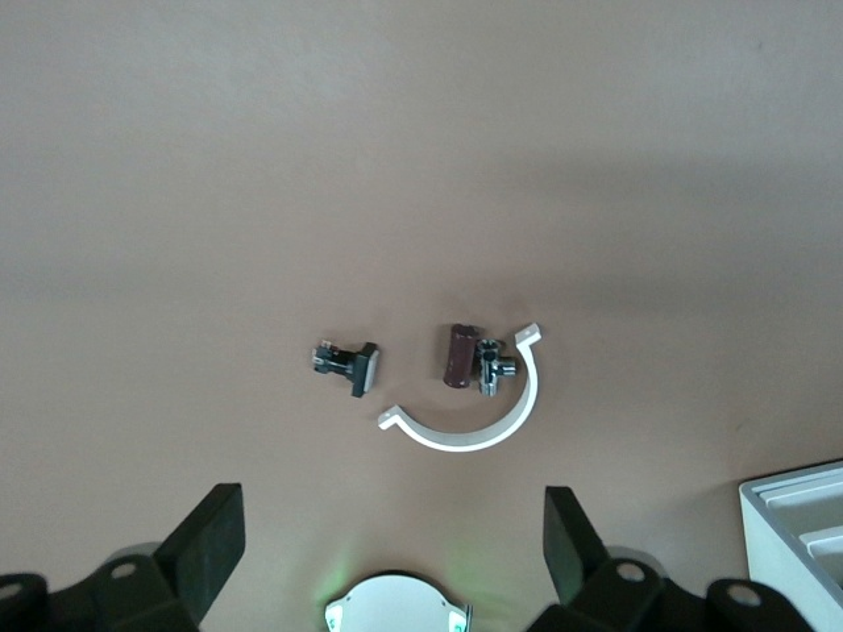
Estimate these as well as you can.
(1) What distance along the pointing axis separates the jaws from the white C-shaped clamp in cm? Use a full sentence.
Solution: Projected onto the approach axis, the distance from the fingertips to the white C-shaped clamp comes to 39.5 cm.
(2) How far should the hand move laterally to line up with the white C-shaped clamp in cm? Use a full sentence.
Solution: The TCP must translate sideways to align with the white C-shaped clamp, by 3.6 cm right.
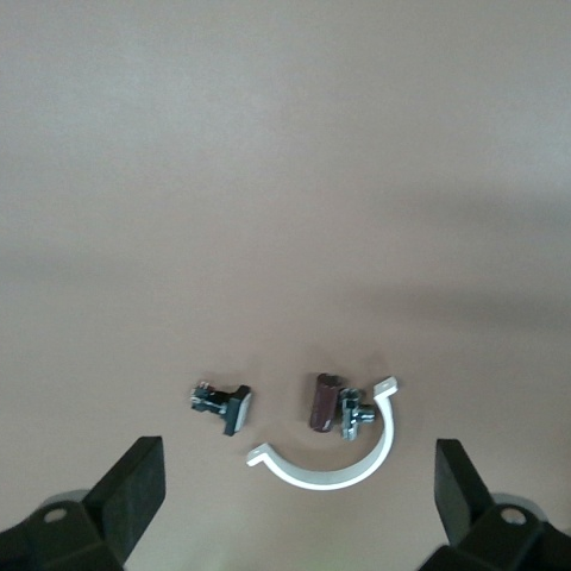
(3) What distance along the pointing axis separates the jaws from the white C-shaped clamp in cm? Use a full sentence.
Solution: Projected onto the approach axis, the distance from the fingertips to the white C-shaped clamp comes to 37.4 cm.
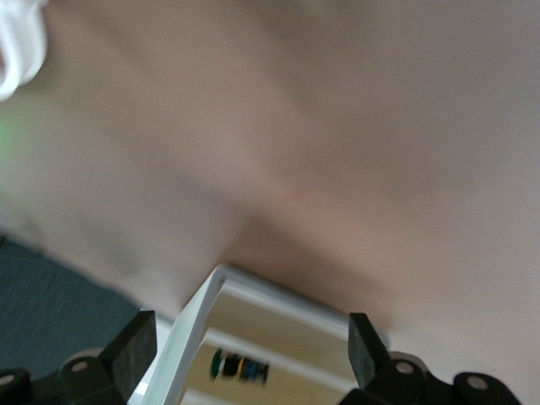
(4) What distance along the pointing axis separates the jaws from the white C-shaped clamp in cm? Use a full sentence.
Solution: Projected onto the approach axis, the distance from the fingertips to the white C-shaped clamp comes to 4.9 cm.
